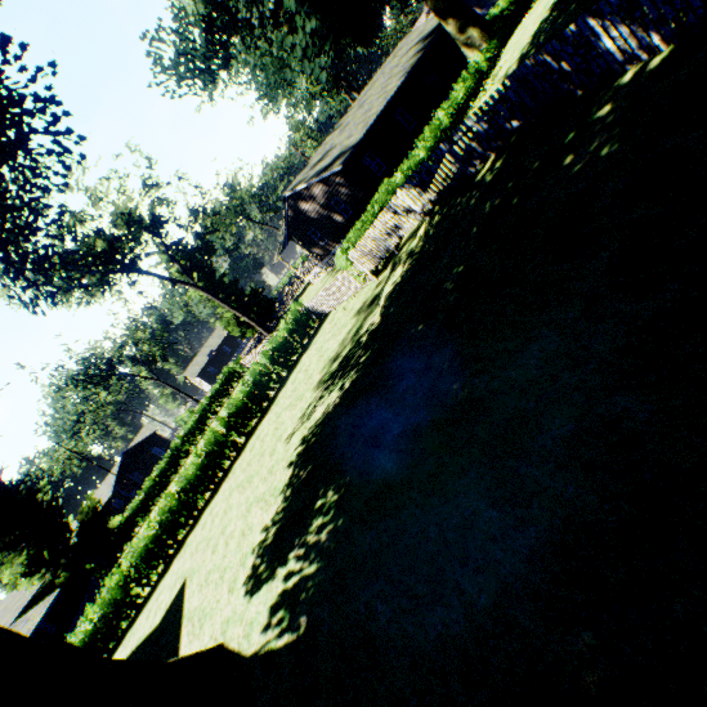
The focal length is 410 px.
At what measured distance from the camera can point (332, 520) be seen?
28.4ft

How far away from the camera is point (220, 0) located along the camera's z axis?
21.9 m

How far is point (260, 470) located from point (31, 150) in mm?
12452

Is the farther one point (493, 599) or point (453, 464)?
point (453, 464)

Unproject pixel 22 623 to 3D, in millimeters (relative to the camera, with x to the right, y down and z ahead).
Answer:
(-12107, 9911, 14087)

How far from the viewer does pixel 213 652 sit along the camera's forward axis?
878 cm

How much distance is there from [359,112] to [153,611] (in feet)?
113

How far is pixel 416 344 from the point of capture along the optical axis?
1026 centimetres

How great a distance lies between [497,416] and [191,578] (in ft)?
45.3

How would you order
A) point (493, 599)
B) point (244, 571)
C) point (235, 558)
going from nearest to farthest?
point (493, 599)
point (244, 571)
point (235, 558)

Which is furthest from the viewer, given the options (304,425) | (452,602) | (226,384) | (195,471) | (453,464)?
(226,384)

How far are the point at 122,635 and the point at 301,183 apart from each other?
29.1 meters

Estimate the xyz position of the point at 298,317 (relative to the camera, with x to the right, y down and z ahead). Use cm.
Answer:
(-333, -210, 2475)

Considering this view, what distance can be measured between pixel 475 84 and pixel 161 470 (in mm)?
42546

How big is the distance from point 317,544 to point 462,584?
14.2ft

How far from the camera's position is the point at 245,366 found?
4518 cm

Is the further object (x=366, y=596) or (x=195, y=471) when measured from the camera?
(x=195, y=471)

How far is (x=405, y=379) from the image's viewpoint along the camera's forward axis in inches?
400

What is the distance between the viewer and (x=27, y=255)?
12.4 metres

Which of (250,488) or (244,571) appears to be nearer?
(244,571)

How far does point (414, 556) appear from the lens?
236 inches

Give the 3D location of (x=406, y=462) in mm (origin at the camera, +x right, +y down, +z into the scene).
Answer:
(1000, 2091, 7751)

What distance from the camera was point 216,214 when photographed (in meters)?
69.4
